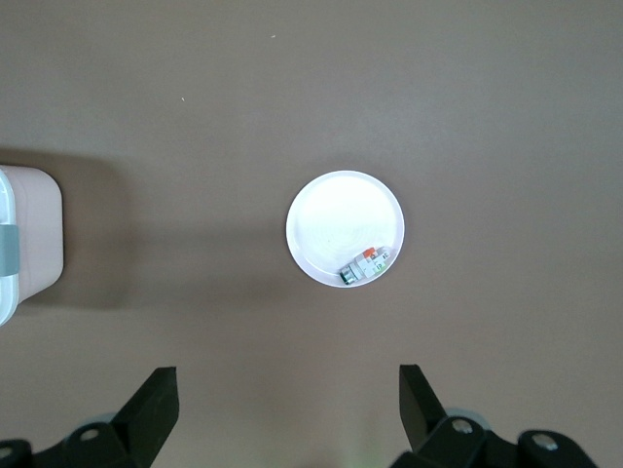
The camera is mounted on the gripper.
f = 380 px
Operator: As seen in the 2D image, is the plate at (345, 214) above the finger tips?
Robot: Yes.
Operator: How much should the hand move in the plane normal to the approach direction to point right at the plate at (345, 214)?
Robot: Right 6 cm / up 4 cm.
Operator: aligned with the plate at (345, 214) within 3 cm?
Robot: No.
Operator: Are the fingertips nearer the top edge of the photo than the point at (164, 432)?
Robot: Yes.
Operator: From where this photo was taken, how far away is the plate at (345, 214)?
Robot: 60 cm.
